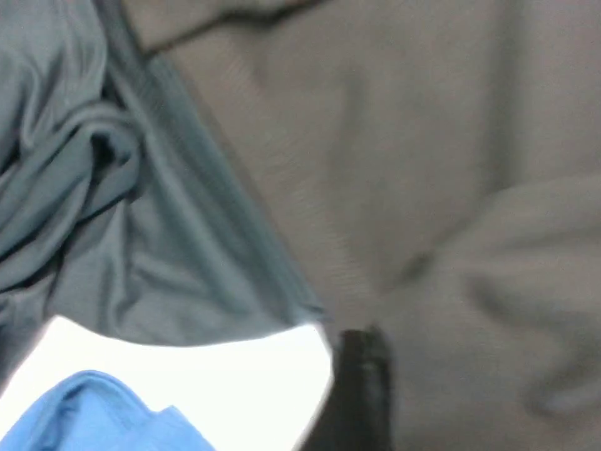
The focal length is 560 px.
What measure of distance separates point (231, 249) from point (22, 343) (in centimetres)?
10.1

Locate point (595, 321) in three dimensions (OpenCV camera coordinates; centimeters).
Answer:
(11.7, 3.8, 22.1)

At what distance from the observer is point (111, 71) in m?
0.233

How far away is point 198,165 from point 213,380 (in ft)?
0.313

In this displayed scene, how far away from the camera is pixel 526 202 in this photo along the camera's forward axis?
0.221 m

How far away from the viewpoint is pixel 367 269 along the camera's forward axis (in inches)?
9.27

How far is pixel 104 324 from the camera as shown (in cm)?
24.6

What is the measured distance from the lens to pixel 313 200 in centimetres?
23.6

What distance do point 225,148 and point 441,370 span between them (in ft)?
0.422

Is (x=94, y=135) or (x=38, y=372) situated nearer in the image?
(x=94, y=135)

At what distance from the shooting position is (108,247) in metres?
0.242

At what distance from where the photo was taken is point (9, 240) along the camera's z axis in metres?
0.221

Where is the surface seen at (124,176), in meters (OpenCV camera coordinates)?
(-0.070, -0.020, 0.228)

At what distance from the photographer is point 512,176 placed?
0.221 metres

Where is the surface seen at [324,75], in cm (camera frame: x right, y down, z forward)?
(1.0, -6.1, 23.1)

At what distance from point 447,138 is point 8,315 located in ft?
0.637

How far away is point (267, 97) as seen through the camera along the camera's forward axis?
0.771 ft

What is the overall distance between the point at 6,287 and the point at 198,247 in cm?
7.7

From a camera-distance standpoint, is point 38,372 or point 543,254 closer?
point 543,254
